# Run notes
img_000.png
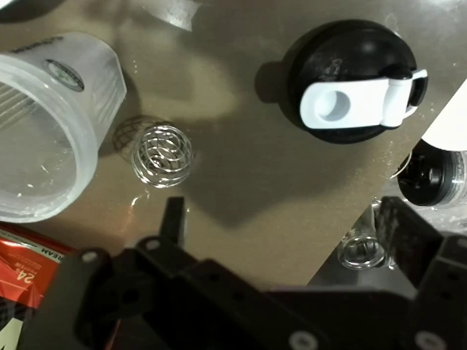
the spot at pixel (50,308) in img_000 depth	9 cm.
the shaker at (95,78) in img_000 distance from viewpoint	22 cm.
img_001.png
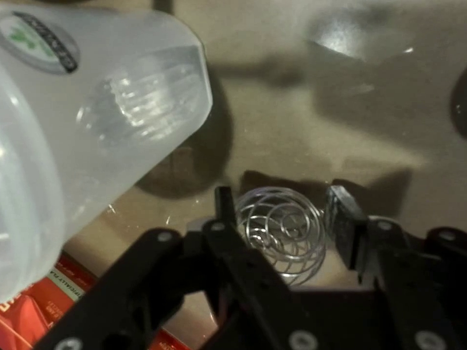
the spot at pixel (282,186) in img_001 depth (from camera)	20 cm.
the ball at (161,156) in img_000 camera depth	33 cm.
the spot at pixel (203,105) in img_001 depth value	18 cm.
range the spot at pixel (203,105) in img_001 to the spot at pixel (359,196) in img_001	9 cm.
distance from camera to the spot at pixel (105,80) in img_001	11 cm.
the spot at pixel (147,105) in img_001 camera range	14 cm.
